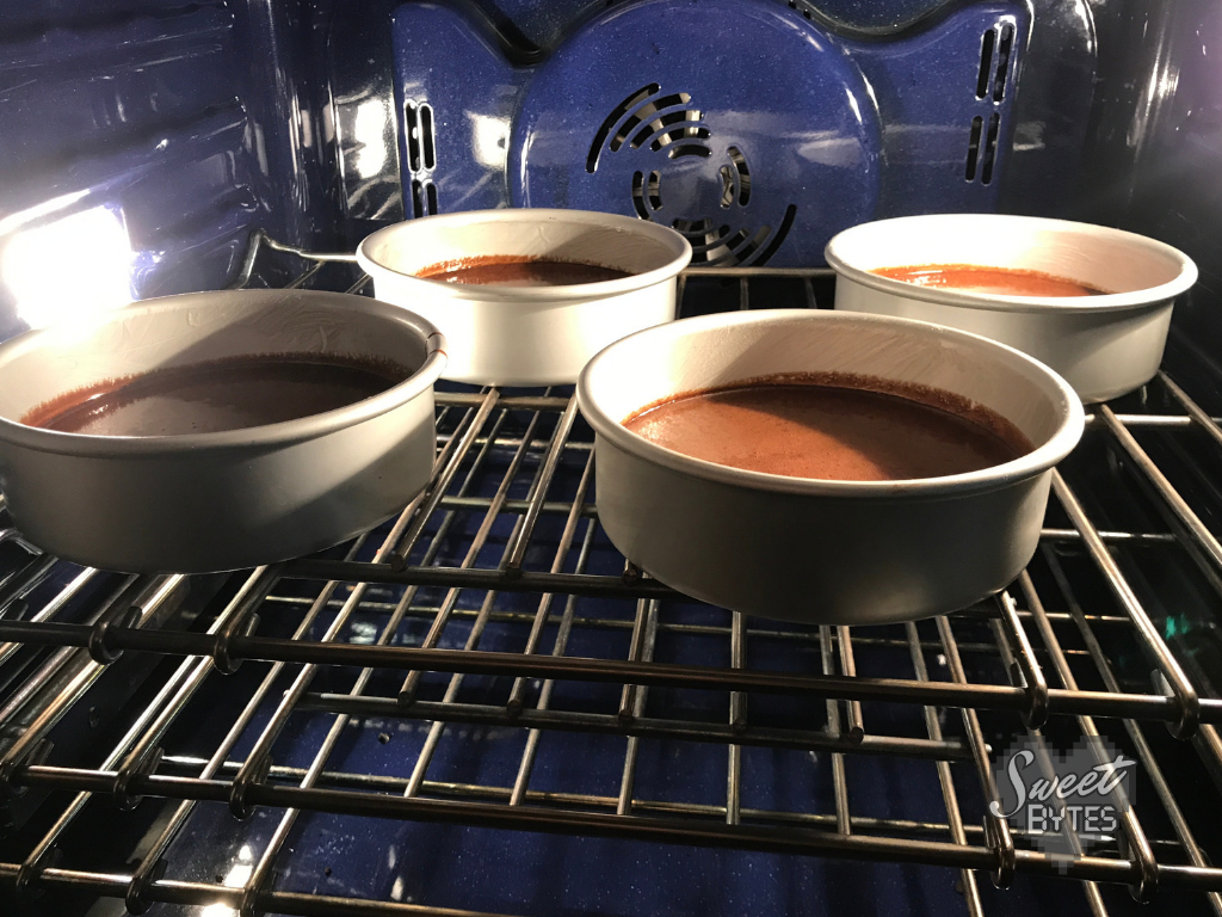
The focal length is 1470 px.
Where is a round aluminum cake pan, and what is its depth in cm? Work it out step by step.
Position in the image: (808, 515)
Opposite edges: (596, 456), (1047, 490)
Size in the image = √((1047 - 596)² + (490 - 456)²) = 452 px
Physical size ≈ 18.7 cm
Distance = focal length × physical size / size in the image = 1470 × 18.7 / 452 = 60.8 cm
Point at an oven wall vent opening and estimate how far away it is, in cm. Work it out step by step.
Position in the image: (689, 182)
Opposite edges: (617, 105), (766, 259)
Size in the image = √((766 - 617)² + (259 - 105)²) = 214 px
Physical size ≈ 14.5 cm
Distance = focal length × physical size / size in the image = 1470 × 14.5 / 214 = 99.6 cm
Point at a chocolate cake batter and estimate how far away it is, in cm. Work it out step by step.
Position in the image: (832, 428)
Opposite edges: (627, 420), (1030, 447)
Size in the image = √((1030 - 627)² + (447 - 420)²) = 404 px
Physical size ≈ 20.2 cm
Distance = focal length × physical size / size in the image = 1470 × 20.2 / 404 = 73.5 cm
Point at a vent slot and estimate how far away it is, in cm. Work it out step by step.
Position in the image: (616, 119)
Opposite edges: (586, 170), (650, 84)
Size in the image = √((650 - 586)² + (170 - 84)²) = 107 px
Physical size ≈ 7.2 cm
Distance = focal length × physical size / size in the image = 1470 × 7.2 / 107 = 98.9 cm
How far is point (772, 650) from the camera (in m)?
0.932
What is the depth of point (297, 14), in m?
0.990
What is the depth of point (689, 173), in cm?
99.1
